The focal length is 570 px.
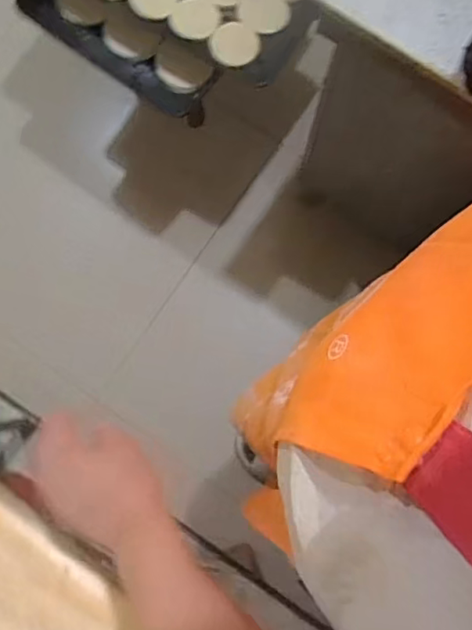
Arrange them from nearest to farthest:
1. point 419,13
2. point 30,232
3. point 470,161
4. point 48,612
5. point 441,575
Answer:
point 441,575
point 48,612
point 419,13
point 470,161
point 30,232

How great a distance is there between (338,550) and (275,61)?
3.118ft

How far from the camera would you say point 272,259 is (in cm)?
151.8

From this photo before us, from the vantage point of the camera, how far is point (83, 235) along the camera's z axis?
147.5cm

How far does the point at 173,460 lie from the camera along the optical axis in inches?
56.65

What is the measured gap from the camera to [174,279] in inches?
59.34

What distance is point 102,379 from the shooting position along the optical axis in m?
1.471

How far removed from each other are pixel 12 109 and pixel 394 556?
1.506 meters

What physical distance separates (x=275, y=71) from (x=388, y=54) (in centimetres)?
40.7

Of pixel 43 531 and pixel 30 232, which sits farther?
pixel 30 232

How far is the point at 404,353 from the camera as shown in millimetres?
273

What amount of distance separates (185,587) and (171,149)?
1262mm

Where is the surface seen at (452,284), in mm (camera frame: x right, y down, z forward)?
(107, -17, 279)

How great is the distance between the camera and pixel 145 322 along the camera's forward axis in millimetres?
1504

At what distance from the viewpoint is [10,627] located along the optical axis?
1.850 ft

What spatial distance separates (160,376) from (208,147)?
0.625 metres

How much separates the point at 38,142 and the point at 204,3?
0.672 meters

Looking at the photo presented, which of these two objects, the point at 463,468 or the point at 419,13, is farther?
the point at 419,13

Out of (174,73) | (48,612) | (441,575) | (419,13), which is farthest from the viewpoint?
(174,73)

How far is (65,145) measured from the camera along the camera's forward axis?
149.3 centimetres

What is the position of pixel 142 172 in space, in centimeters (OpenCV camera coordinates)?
(-25.4, -39.4, 151.9)

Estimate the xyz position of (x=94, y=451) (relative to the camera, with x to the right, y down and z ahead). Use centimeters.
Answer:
(-12.2, 11.4, 50.6)
